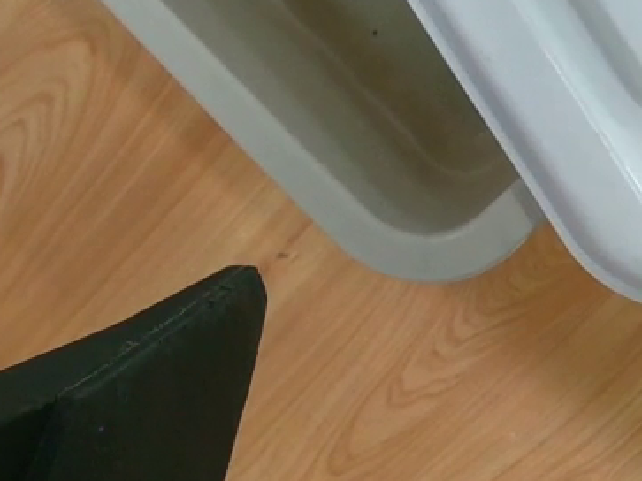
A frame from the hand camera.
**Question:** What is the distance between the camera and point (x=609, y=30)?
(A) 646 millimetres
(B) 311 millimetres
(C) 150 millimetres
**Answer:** (C)

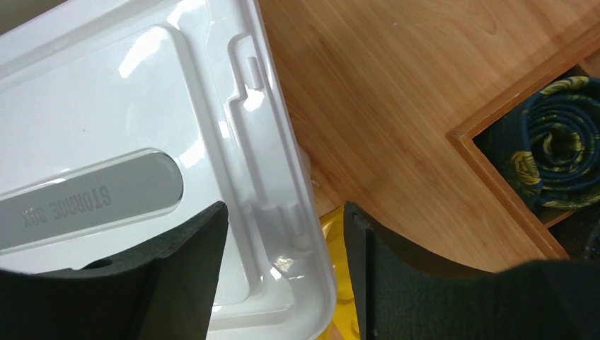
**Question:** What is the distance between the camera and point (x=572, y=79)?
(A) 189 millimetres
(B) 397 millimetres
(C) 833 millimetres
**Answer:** (A)

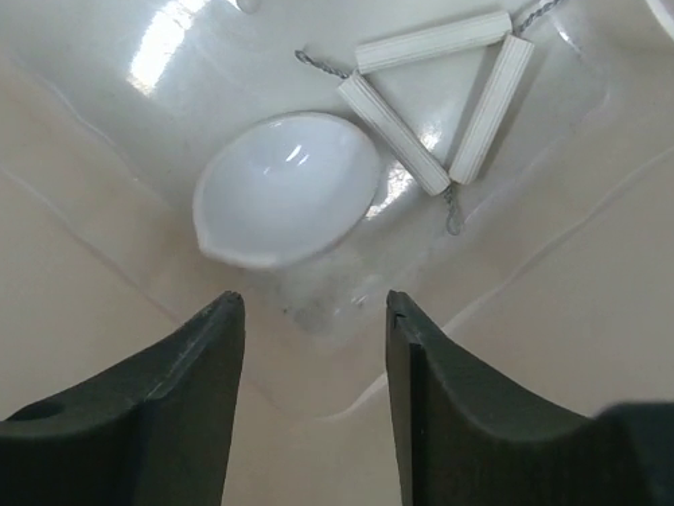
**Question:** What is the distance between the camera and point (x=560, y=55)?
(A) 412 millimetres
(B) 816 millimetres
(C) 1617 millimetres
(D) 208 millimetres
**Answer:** (D)

